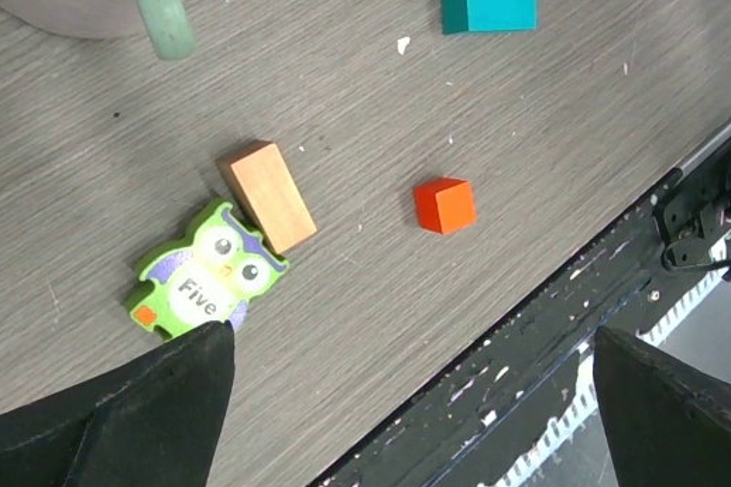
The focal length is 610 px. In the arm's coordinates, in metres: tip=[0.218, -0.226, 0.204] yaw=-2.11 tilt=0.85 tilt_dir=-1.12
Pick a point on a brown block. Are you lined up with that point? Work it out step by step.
Brown block: at (253, 170)
Going straight down, the gripper lands at: (223, 238)
Offset right in the image ≈ 0.014 m
Offset up in the image ≈ 0.032 m
Image right, in the arm's axes = (cos(yaw), sin(yaw)) = (cos(-2.11), sin(-2.11)) = (-0.513, -0.858)
Image up, in the arm's axes = (-sin(yaw), cos(yaw)) = (0.858, -0.513)
Move = offset right × image right + offset up × image up = 0.014 × (-0.513, -0.858) + 0.032 × (0.858, -0.513) = (0.020, -0.028) m
Target = tip + move = (0.218, -0.226) + (0.020, -0.028) = (0.238, -0.254) m
Length of the move = √(0.020² + (-0.028)²) = 0.034 m
Lined up (within 0.02 m)? 0.034 ≥ 0.02, so no
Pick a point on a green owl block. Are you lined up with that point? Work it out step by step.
Green owl block: at (203, 275)
Going straight down, the gripper lands at: (223, 238)
Offset right in the image ≈ -0.010 m
Offset up in the image ≈ -0.018 m
Image right, in the arm's axes = (cos(yaw), sin(yaw)) = (cos(-2.11), sin(-2.11)) = (-0.513, -0.858)
Image up, in the arm's axes = (-sin(yaw), cos(yaw)) = (0.858, -0.513)
Move = offset right × image right + offset up × image up = -0.010 × (-0.513, -0.858) + (-0.018) × (0.858, -0.513) = (-0.010, 0.018) m
Target = tip + move = (0.218, -0.226) + (-0.010, 0.018) = (0.208, -0.208) m
Length of the move = √((-0.010)² + 0.018²) = 0.021 m
Lined up (within 0.02 m)? 0.021 ≥ 0.02, so no
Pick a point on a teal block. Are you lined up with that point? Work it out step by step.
Teal block: at (486, 7)
Going straight down, the gripper lands at: (223, 238)
Offset right in the image ≈ 0.145 m
Offset up in the image ≈ 0.117 m
Image right, in the arm's axes = (cos(yaw), sin(yaw)) = (cos(-2.11), sin(-2.11)) = (-0.513, -0.858)
Image up, in the arm's axes = (-sin(yaw), cos(yaw)) = (0.858, -0.513)
Move = offset right × image right + offset up × image up = 0.145 × (-0.513, -0.858) + 0.117 × (0.858, -0.513) = (0.026, -0.184) m
Target = tip + move = (0.218, -0.226) + (0.026, -0.184) = (0.244, -0.410) m
Length of the move = √(0.026² + (-0.184)²) = 0.186 m
Lined up (within 0.02 m)? 0.186 ≥ 0.02, so no
